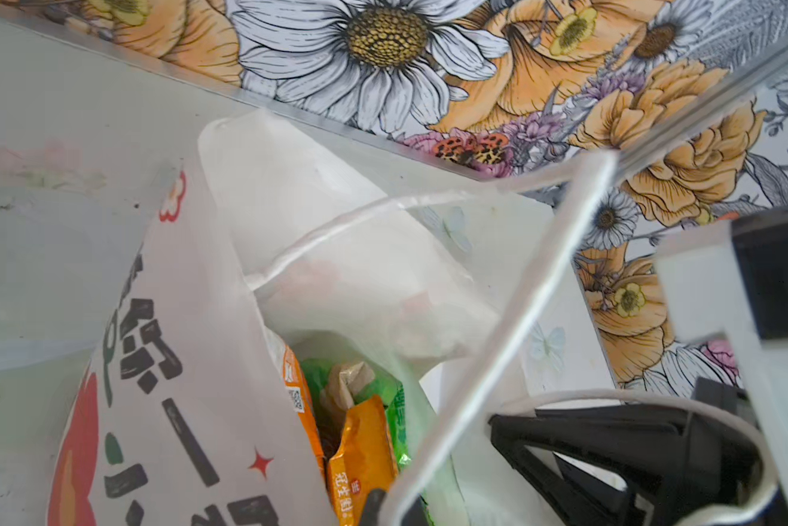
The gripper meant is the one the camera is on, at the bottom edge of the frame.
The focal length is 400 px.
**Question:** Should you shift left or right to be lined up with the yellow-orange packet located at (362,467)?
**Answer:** left

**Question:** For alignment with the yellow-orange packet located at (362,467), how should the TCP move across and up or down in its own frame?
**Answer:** left 0.5 in, down 2.9 in

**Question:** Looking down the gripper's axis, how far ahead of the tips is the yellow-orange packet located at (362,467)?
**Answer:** about 3.0 in

